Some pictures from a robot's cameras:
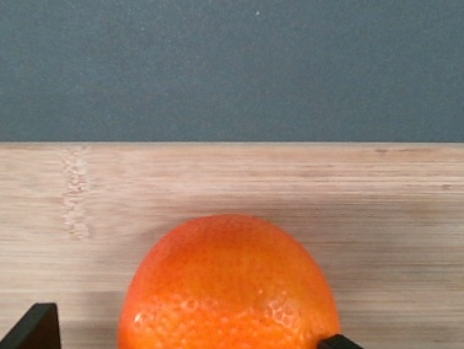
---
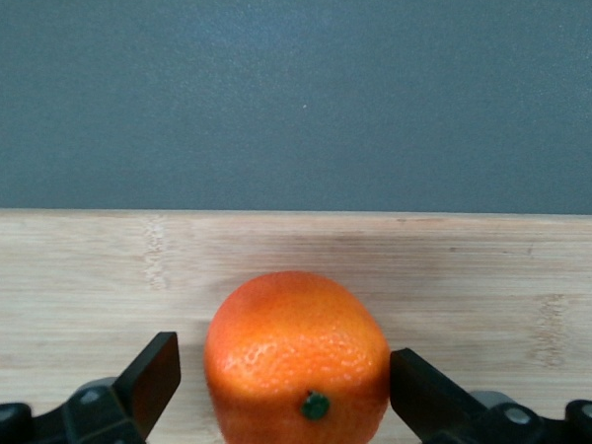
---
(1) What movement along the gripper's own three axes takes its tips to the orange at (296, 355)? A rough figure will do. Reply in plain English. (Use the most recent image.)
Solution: You'd move 0 centimeters to the right, 2 centimeters up and 4 centimeters back.
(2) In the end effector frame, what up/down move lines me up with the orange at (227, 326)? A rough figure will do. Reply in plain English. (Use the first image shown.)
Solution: Move 2 centimeters up.
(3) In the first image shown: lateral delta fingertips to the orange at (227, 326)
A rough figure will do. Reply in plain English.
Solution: I'd say 1 centimeter to the right.
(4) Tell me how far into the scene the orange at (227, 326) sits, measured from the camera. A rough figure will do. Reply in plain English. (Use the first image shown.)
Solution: I'd estimate 13 centimeters.
